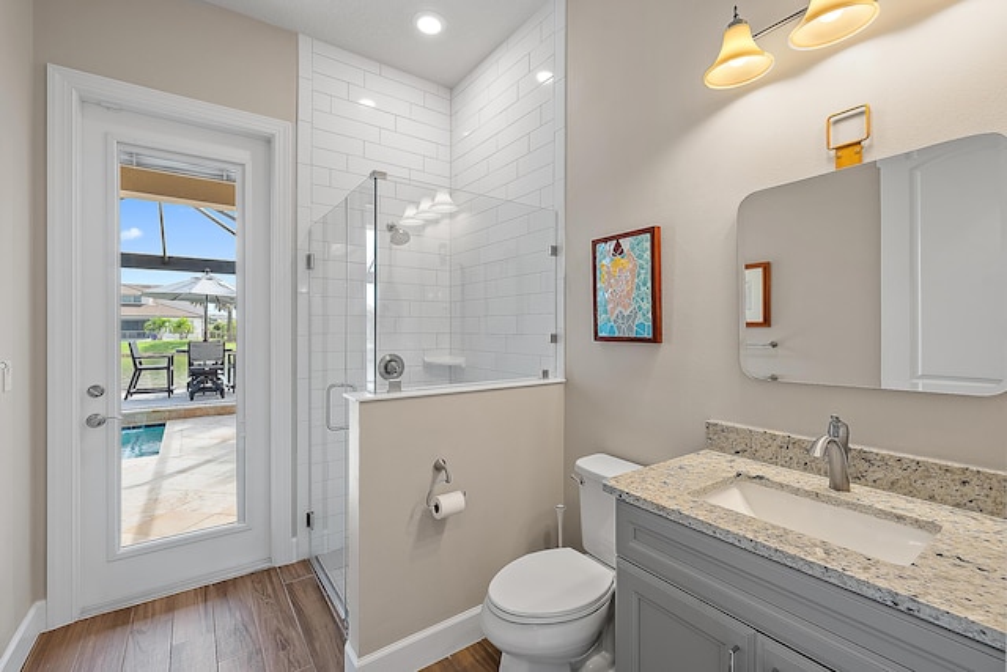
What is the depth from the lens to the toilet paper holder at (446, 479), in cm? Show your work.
Edges: (436, 458), (436, 508)
Actual span across the view ≈ 19.6 cm
Span in the image = 508 - 458 = 50 px
Focal length ≈ 460 px
Distance from the camera = focal length * actual span / span in the image = 460 * 19.6 / 50 = 180.3 cm
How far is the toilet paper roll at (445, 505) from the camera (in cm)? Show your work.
Edges: (429, 509), (466, 500)
Actual span across the view ≈ 14.6 cm
Span in the image = sqrt((466 - 429)^2 + (509 - 500)^2) = 38 px
Distance from the camera = focal length * actual span / span in the image = 460 * 14.6 / 38 = 176.7 cm
